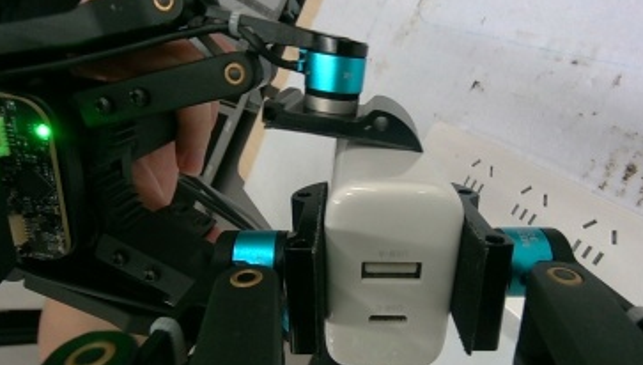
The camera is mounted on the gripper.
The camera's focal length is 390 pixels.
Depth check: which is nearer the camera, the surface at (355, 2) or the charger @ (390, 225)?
the charger @ (390, 225)
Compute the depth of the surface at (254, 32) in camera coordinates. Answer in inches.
about 4in
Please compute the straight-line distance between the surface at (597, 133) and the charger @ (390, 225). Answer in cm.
about 23cm
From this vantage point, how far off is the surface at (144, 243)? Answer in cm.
about 12cm
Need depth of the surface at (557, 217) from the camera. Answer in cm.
about 22cm
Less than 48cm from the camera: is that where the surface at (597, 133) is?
yes
